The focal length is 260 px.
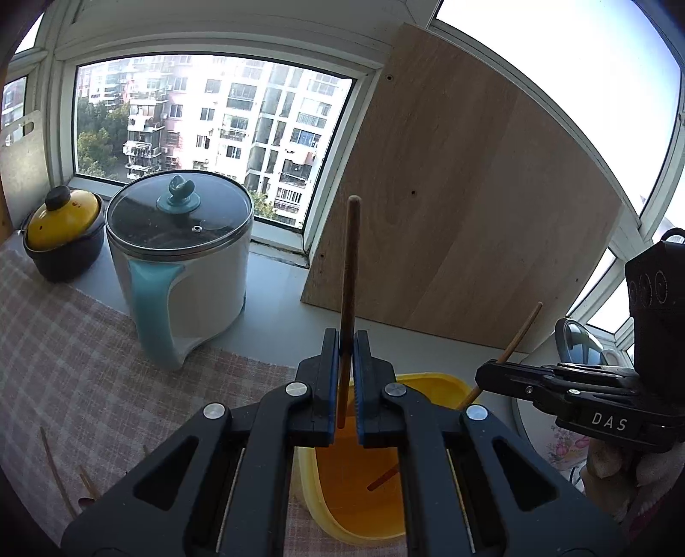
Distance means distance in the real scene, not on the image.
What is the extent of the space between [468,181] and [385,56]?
0.628ft

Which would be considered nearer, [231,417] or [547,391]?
[231,417]

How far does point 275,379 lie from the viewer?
0.283 m

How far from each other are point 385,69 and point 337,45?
7.3 cm

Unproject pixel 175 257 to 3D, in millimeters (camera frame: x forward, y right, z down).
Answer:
(182, -136, -11)

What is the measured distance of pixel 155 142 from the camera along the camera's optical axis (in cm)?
36.2

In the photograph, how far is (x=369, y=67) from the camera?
0.879 ft

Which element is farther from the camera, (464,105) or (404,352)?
(404,352)

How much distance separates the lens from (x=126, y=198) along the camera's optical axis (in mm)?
203

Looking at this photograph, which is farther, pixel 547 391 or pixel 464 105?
pixel 464 105

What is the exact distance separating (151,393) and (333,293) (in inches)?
11.09

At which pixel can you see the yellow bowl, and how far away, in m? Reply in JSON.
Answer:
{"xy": [428, 381], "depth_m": 0.191}

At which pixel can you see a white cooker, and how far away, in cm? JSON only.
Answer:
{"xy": [180, 256], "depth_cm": 18.4}

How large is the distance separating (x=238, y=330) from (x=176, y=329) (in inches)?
4.08

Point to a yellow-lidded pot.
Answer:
[62,231]

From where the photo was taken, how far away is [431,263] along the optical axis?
0.361 metres

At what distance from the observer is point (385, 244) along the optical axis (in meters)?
0.345

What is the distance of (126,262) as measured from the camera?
0.551 ft

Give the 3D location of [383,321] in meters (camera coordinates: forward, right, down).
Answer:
(0.413, 0.064, 0.080)

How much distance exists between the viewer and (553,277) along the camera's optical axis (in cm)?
37.7
